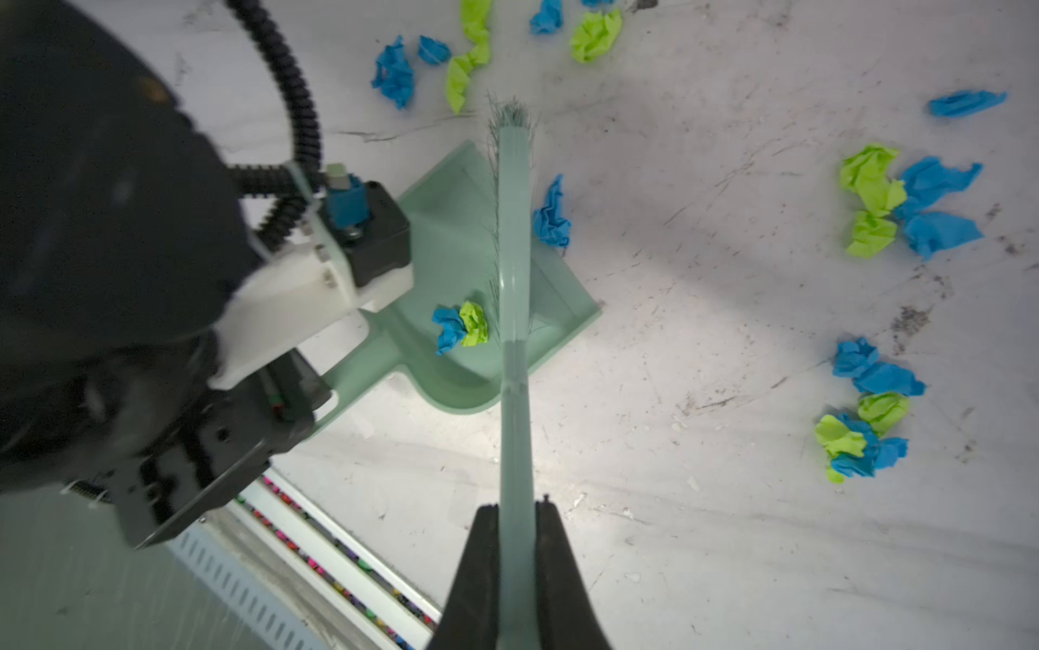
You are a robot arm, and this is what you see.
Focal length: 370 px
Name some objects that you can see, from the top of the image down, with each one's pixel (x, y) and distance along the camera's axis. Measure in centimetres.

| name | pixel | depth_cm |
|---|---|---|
| yellow-green crumpled paper | [596, 33] | 23.5 |
| blue crumpled paper | [433, 52] | 26.6 |
| yellow-green crumpled paper | [483, 56] | 26.3 |
| blue crumpled paper | [394, 76] | 26.9 |
| yellow-green crumpled paper | [863, 173] | 20.7 |
| blue crumpled paper | [927, 180] | 20.3 |
| blue crumpled paper | [550, 226] | 24.9 |
| yellow-green crumpled paper | [872, 233] | 20.9 |
| yellow-green crumpled paper | [472, 315] | 25.6 |
| blue crumpled paper | [455, 330] | 25.8 |
| blue crumpled paper | [858, 360] | 20.7 |
| yellow-green crumpled paper | [882, 411] | 20.6 |
| yellow-green crumpled paper | [836, 438] | 20.5 |
| blue crumpled paper | [878, 454] | 19.5 |

